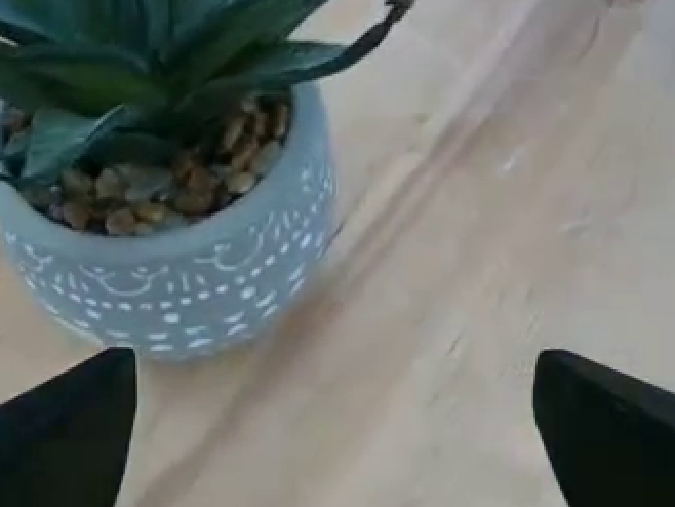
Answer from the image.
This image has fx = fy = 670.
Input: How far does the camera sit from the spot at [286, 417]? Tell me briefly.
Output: 0.196 m from the camera.
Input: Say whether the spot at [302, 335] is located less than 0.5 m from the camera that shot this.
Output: yep
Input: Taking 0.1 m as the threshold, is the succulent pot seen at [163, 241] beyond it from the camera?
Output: yep
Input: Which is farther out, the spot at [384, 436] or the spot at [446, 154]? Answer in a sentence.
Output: The spot at [446, 154] is the farther one.
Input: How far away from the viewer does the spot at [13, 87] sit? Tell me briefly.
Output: Depth: 0.130 m.
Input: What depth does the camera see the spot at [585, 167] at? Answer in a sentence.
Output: It's roughly 0.240 m from the lens.
